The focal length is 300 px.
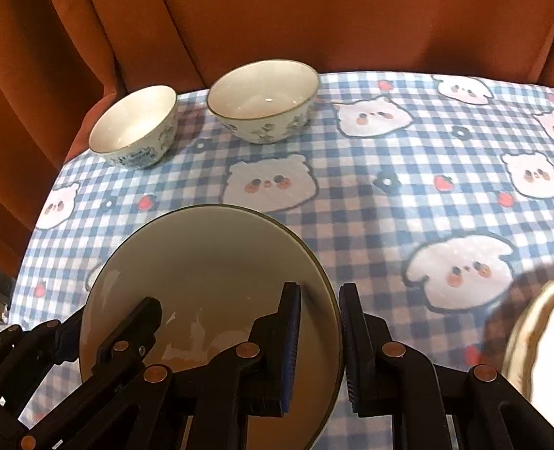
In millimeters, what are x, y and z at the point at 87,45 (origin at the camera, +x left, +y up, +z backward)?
(308, 270, -334)

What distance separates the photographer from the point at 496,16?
284 mm

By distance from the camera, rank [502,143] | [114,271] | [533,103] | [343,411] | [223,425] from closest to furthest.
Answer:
[223,425] < [114,271] < [343,411] < [502,143] < [533,103]

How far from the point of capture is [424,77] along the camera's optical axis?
0.40m

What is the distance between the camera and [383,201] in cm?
29.7

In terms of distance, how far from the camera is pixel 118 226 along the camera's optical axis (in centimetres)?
34.5

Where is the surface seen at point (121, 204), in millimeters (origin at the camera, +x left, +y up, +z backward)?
(212, 26, -365)

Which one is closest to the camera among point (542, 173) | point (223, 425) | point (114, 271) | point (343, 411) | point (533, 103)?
point (223, 425)

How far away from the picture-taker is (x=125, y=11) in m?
0.32

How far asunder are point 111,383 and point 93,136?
39.0 cm

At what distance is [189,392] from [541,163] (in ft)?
1.51

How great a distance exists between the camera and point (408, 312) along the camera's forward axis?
9.13 inches

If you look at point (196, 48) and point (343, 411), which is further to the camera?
point (196, 48)

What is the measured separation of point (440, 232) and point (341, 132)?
18.0 cm

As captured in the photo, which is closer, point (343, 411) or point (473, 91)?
point (343, 411)

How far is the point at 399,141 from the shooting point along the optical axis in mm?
341

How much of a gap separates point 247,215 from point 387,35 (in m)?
0.42

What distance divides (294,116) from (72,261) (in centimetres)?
33.7

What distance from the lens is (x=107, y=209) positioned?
0.37 meters

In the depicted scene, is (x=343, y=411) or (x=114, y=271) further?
(x=343, y=411)

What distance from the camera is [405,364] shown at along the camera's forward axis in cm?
6.6

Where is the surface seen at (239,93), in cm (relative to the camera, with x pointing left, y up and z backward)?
(5.3, 17.0, -36.1)

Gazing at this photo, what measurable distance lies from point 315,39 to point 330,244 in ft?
1.08
